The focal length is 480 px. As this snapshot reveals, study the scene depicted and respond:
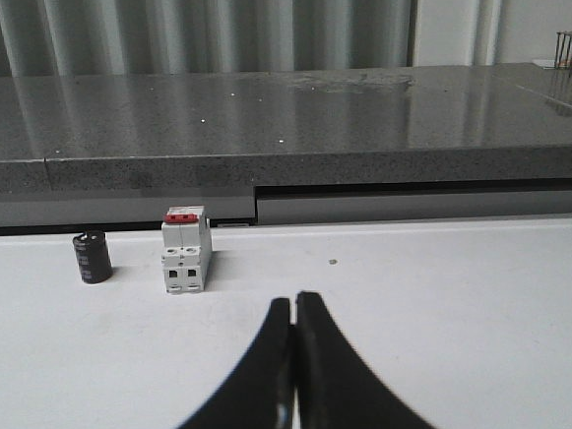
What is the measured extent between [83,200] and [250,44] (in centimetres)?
68.3

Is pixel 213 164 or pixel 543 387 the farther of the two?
pixel 213 164

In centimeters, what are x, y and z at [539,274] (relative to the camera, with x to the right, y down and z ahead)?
(25.1, 5.9, 48.3)

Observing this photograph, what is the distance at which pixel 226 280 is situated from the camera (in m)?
0.49

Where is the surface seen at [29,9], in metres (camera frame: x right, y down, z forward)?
(-0.570, -0.456, 1.080)

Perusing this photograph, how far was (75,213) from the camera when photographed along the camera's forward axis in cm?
58.6

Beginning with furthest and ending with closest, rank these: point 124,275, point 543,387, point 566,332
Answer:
point 124,275
point 566,332
point 543,387

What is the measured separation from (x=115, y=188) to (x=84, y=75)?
710 millimetres

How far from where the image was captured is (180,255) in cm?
45.3

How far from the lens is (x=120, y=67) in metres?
1.11

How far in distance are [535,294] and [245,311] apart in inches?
10.56

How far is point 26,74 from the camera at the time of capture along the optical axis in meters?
1.13

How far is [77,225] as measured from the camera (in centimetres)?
59.4

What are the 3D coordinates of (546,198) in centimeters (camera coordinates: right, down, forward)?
(31.8, -2.0, 59.2)

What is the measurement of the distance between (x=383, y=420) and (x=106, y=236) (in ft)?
1.83

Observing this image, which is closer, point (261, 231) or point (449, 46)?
point (261, 231)

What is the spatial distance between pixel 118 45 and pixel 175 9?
15.4 cm

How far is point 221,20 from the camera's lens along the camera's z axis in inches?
42.14

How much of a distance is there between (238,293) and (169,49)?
0.81m

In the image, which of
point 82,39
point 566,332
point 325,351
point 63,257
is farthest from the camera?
point 82,39

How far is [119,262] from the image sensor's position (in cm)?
52.7

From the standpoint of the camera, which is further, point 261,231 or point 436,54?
point 436,54

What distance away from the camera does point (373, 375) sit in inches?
3.08
